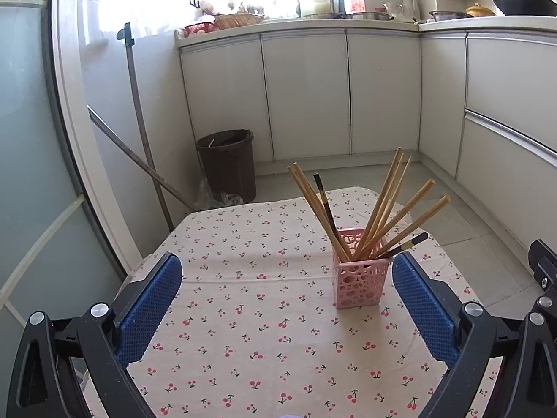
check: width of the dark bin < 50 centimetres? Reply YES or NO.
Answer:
YES
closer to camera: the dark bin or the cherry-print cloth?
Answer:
The cherry-print cloth
